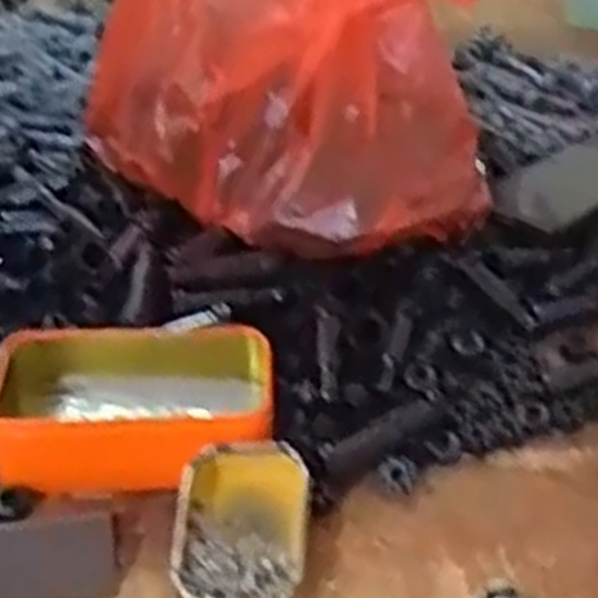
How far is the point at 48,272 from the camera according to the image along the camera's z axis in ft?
2.171

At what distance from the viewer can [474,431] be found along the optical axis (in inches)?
23.33

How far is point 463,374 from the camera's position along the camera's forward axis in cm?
61.8

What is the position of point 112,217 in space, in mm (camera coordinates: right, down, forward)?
(-117, -52, 687)

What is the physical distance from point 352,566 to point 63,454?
0.158 metres

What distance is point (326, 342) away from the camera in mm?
613

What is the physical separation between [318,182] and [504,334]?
0.474 ft

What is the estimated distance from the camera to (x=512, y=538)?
0.543 meters

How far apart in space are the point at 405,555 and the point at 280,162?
23.8cm

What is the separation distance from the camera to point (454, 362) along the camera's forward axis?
2.038ft

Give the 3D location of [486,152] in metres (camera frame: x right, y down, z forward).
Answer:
(0.135, -0.105, 0.768)

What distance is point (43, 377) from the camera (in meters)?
0.609

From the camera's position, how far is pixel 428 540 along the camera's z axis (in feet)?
1.782

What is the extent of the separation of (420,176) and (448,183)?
0.019 m

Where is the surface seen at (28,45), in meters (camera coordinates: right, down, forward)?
(-0.226, -0.213, 0.908)

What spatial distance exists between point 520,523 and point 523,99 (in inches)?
17.00

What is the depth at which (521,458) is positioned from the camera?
1.922 feet

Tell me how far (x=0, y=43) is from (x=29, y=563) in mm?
533
